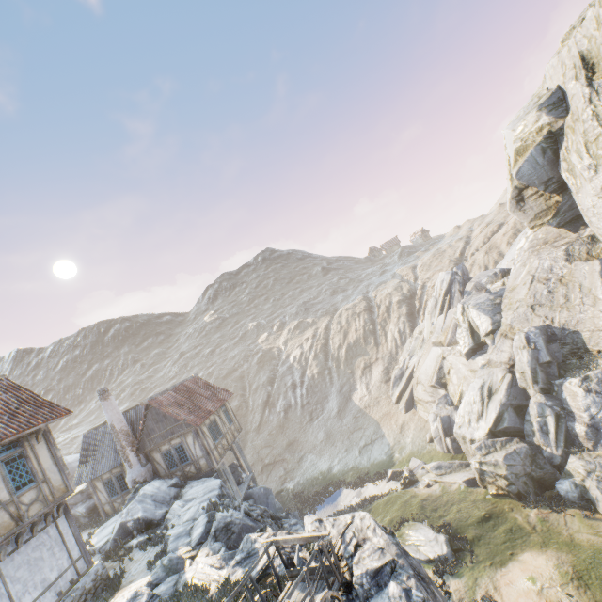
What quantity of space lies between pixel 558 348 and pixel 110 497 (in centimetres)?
3106

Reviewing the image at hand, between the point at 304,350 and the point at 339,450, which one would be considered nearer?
the point at 339,450

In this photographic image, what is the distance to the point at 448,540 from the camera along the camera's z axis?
1552 cm

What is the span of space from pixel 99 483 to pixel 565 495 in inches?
1105

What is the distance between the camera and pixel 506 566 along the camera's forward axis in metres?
13.2

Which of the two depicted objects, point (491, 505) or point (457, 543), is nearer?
point (457, 543)

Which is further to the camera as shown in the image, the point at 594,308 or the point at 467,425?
the point at 467,425

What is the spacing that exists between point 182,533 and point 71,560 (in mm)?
4065

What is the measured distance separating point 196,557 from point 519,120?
3096 cm

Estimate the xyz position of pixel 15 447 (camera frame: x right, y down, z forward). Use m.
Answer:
(-10.74, 5.50, 11.32)

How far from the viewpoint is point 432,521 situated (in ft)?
57.9

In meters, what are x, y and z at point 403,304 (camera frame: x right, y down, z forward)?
(16.70, 0.54, 49.25)

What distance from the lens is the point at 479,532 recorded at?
15.7 m

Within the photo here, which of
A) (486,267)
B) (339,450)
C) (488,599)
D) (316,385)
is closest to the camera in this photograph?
(488,599)

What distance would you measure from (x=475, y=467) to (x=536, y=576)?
687 centimetres

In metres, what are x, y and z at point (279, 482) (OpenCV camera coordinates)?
(-2.35, 20.13, 33.47)

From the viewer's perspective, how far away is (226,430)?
23.3m

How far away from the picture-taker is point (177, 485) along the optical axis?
18172 millimetres

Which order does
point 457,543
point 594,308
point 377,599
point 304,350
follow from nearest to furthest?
point 377,599
point 457,543
point 594,308
point 304,350

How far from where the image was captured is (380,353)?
146 ft

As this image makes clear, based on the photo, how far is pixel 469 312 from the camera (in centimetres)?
2689

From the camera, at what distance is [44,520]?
453 inches

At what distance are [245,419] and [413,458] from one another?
2872 cm
